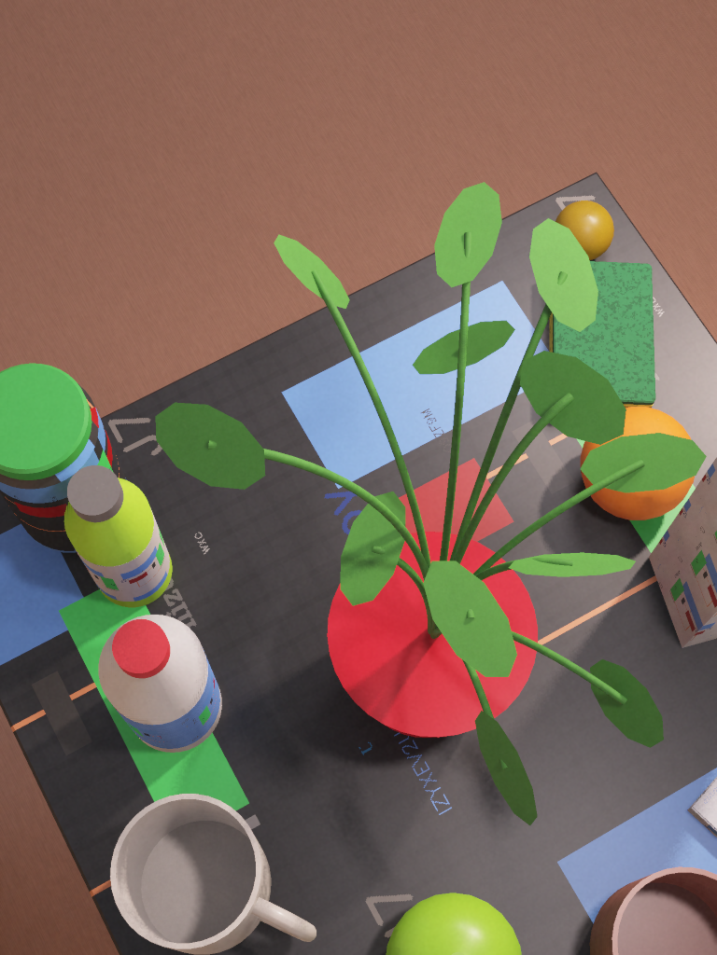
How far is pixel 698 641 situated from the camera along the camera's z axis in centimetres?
94.2

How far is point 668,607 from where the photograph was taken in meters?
0.95

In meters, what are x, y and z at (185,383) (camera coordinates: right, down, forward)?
(-0.121, -0.066, 1.012)

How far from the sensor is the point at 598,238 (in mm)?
1013

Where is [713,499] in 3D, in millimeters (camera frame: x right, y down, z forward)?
(200, 12, 814)

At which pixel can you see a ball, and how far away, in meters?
[588,226], 1.010 meters

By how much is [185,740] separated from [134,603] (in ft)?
0.34

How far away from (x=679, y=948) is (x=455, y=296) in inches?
18.28

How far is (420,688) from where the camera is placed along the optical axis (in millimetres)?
828

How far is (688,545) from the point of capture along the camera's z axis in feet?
2.89

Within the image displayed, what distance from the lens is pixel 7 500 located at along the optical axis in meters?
0.89

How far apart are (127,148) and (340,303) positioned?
55.90 inches

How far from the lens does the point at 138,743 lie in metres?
0.93

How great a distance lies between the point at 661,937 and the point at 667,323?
0.42 metres

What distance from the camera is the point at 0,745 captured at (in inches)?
68.99

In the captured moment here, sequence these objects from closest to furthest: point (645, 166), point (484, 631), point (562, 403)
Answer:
point (562, 403), point (484, 631), point (645, 166)

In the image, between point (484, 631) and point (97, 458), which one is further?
point (97, 458)

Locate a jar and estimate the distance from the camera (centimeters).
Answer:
(47, 447), 83.1 centimeters

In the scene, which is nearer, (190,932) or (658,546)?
(190,932)
